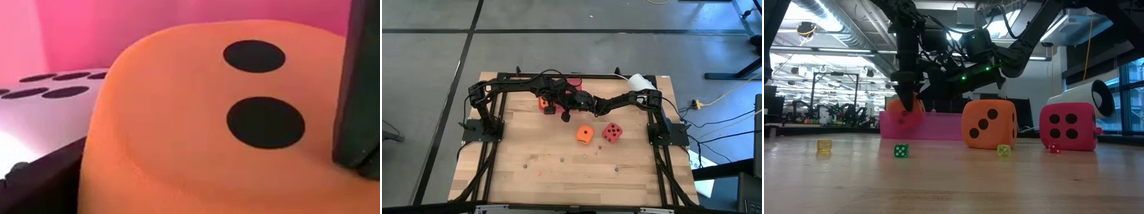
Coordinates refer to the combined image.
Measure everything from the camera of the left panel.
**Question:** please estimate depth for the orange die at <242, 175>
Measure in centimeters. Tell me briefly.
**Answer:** From the lens, the orange die at <242, 175> is about 7.1 cm away.

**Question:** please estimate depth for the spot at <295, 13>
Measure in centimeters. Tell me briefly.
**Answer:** From the lens, the spot at <295, 13> is about 17.0 cm away.

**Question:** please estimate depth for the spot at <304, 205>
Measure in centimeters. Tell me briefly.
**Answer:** From the lens, the spot at <304, 205> is about 6.8 cm away.

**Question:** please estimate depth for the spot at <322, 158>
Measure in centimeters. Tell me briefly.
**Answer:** From the lens, the spot at <322, 158> is about 7.3 cm away.

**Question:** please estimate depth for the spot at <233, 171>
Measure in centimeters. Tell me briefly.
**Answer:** From the lens, the spot at <233, 171> is about 7.2 cm away.

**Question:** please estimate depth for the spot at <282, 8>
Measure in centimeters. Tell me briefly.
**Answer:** From the lens, the spot at <282, 8> is about 17.2 cm away.

